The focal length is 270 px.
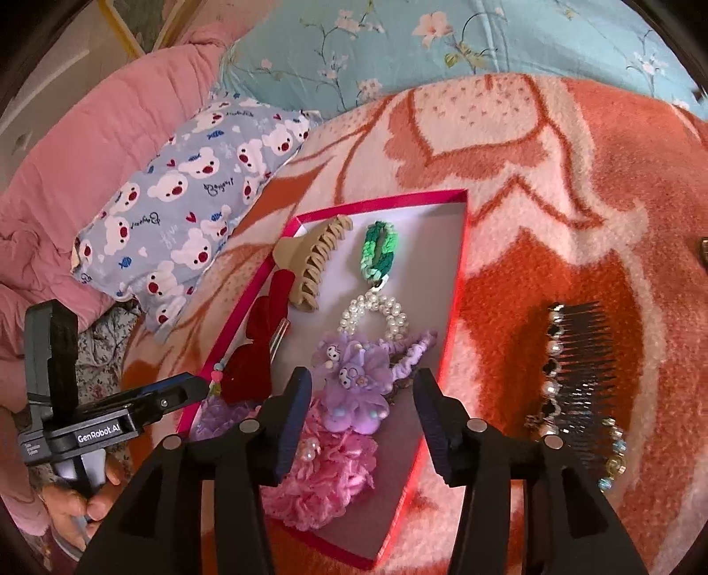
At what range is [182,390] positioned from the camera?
0.502 feet

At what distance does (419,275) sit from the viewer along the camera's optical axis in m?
0.21

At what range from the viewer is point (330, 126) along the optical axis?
0.46 metres

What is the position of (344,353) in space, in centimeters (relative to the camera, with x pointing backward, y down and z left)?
(-15.4, 2.9, 0.8)

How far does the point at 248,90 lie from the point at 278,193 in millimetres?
339

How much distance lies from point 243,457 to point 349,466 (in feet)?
0.23

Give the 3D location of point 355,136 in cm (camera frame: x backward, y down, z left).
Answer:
(-40.3, -28.3, 0.8)

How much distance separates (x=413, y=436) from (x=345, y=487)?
46 mm

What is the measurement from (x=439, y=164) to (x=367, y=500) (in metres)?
0.33

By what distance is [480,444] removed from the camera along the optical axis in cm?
6.7

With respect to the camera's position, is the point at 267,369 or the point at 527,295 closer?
the point at 527,295

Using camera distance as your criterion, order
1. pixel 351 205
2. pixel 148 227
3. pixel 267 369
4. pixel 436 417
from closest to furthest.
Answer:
pixel 436 417, pixel 267 369, pixel 351 205, pixel 148 227

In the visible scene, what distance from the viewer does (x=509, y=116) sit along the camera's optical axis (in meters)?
0.26

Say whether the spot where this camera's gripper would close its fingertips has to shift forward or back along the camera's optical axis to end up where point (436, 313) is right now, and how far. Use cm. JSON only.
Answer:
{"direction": "forward", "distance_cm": 5.2}

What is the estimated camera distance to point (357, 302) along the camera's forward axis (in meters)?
0.21

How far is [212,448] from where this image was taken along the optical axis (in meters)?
0.07

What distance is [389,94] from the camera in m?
0.38

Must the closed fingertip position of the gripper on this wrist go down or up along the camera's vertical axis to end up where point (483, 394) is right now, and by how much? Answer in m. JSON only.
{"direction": "down", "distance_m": 0.019}

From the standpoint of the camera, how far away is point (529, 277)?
6.94 inches

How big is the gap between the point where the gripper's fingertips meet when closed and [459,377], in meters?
0.07

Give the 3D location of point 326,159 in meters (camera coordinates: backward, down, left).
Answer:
(-0.420, -0.248, 0.057)

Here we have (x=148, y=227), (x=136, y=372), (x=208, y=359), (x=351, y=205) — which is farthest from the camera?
(x=136, y=372)

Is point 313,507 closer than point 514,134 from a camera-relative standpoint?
Yes

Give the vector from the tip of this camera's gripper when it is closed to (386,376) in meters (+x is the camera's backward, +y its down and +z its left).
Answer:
(-0.010, 0.002, -0.013)

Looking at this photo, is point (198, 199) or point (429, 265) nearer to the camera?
point (429, 265)

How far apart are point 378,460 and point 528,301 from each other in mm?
144

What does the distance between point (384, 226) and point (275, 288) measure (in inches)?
4.67
